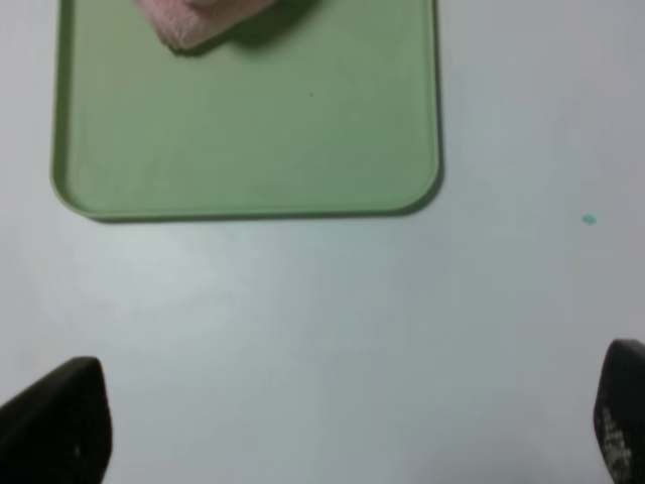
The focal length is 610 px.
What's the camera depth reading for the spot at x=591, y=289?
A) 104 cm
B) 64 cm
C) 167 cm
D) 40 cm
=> D) 40 cm
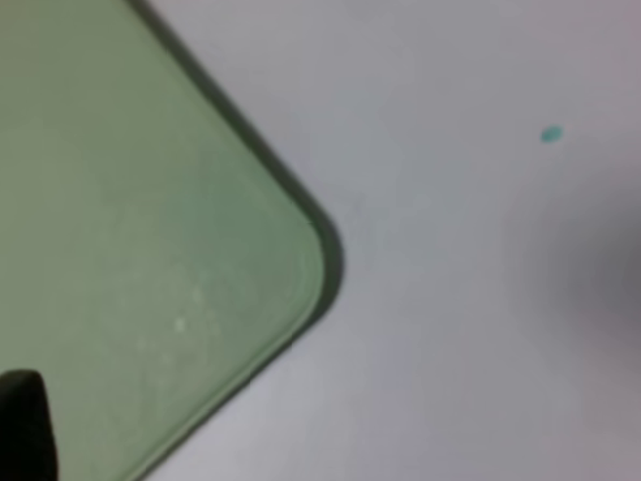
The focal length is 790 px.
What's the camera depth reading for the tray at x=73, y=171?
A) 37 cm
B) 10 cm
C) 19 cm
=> A) 37 cm
